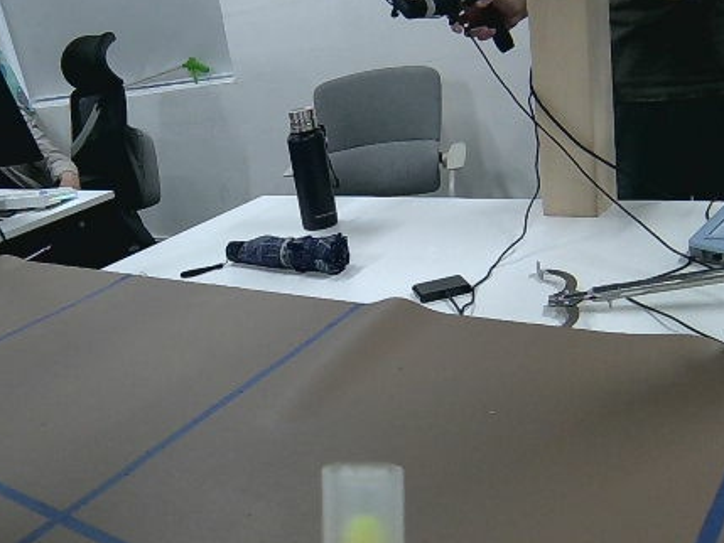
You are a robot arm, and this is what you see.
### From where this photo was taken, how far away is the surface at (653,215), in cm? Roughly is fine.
126 cm

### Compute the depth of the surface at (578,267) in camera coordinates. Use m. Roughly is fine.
1.11 m

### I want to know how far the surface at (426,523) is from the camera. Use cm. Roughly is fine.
49 cm

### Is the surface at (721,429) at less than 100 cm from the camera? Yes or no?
yes

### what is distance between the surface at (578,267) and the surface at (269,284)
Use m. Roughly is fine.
0.47 m

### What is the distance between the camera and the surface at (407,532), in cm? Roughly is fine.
49 cm

